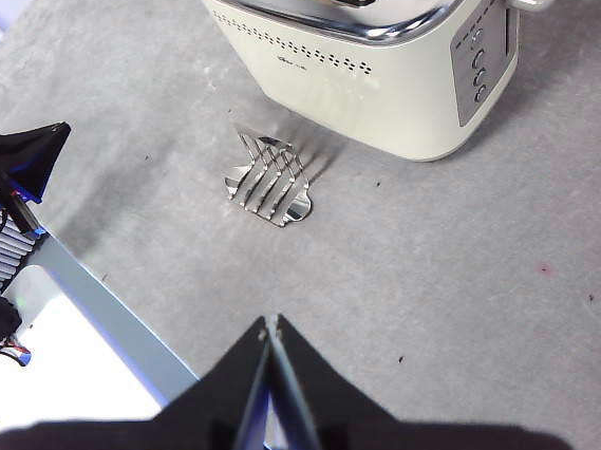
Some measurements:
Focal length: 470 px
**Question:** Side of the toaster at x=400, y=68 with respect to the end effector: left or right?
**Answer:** Right

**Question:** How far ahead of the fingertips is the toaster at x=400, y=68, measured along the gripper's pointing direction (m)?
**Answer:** 0.231 metres

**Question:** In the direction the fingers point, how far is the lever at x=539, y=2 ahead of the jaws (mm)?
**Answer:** 238 millimetres

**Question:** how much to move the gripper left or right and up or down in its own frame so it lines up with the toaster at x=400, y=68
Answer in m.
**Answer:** 0.085 metres right and 0.061 metres up

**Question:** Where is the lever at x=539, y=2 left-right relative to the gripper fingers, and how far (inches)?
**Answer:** 6.8 inches right

